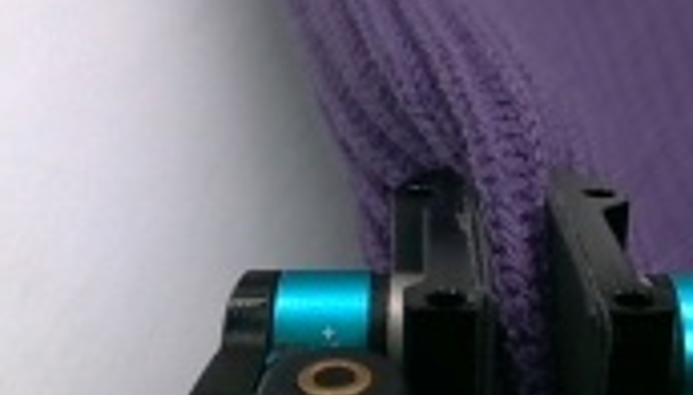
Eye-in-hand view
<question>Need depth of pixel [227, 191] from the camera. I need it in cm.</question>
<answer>16.7 centimetres</answer>
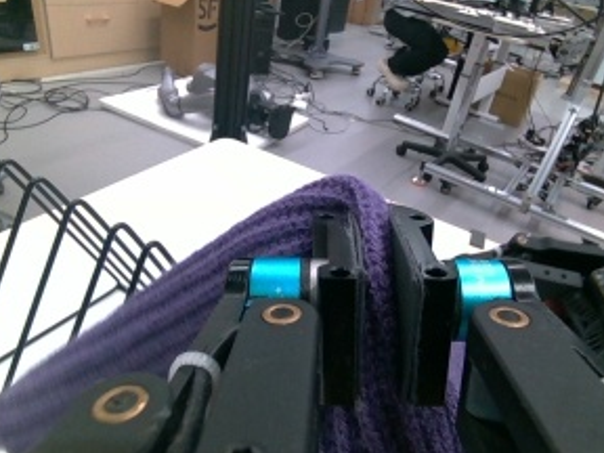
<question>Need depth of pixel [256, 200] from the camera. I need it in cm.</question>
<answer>62.4 centimetres</answer>
